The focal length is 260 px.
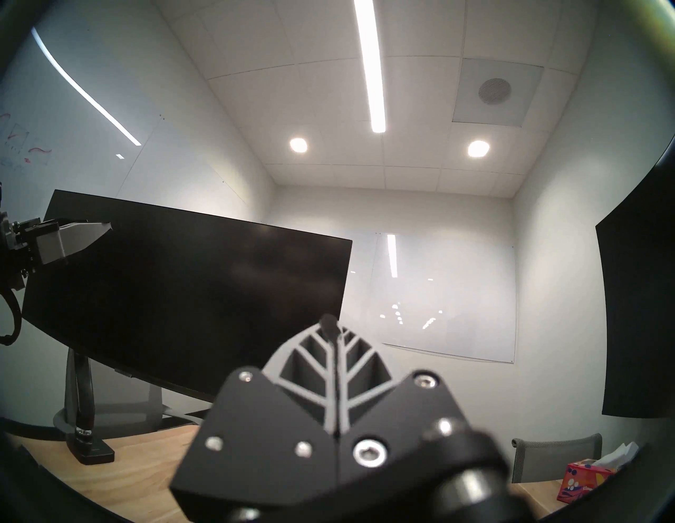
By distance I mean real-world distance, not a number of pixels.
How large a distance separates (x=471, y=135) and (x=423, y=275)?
142.7 cm

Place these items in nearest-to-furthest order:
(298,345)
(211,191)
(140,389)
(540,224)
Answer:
(298,345) → (140,389) → (540,224) → (211,191)

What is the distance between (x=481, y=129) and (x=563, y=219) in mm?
1013

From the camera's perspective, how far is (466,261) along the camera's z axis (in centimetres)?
264.9

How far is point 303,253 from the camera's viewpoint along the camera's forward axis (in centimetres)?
51.0

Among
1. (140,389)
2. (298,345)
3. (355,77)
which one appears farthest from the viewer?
(355,77)

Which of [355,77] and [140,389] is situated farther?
[355,77]

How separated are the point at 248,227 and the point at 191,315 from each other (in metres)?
0.207

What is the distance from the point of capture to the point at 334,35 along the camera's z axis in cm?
158.3

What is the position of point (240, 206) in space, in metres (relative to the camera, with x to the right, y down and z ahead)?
(-1.070, -0.567, 2.885)

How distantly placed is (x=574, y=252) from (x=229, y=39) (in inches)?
116.04

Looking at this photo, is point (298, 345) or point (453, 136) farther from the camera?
point (453, 136)

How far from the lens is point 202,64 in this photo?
1936 millimetres

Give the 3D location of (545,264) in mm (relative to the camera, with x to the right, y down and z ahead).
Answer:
(1744, 72, 1905)

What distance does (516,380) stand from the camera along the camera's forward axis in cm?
209.0

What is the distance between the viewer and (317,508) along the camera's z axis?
38 millimetres

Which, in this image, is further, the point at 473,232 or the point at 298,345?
the point at 473,232

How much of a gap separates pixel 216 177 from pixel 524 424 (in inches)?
140.54

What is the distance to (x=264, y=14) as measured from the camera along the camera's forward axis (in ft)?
4.860

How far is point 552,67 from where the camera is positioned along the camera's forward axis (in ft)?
4.352

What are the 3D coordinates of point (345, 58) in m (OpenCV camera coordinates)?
(0.088, -1.449, 1.735)

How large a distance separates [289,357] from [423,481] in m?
0.058

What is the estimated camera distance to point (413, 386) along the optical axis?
6.7 centimetres
